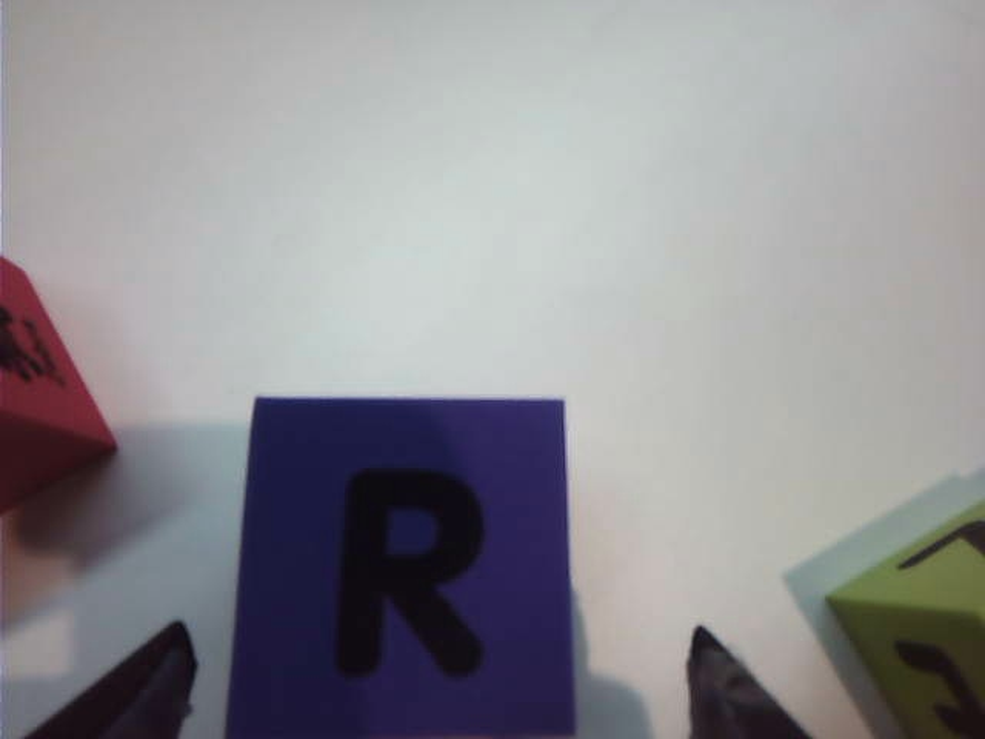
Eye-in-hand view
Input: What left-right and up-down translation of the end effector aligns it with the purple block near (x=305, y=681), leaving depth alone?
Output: Left: 2.0 centimeters and down: 1.0 centimeters
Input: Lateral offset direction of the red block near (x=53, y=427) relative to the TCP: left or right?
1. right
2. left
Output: 2
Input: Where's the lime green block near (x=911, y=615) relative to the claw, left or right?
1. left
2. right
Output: 2
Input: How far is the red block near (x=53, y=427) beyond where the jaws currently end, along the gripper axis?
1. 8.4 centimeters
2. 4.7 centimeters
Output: 2
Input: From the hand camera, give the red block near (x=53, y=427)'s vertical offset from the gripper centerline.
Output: Up: 0.4 centimeters
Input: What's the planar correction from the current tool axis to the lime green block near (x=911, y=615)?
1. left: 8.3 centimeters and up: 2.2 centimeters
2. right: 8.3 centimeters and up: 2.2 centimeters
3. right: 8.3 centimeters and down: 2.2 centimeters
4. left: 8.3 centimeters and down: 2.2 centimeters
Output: 3
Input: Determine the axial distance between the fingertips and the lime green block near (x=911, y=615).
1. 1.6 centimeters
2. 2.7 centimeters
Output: 2
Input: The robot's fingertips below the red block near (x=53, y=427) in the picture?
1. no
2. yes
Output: 2
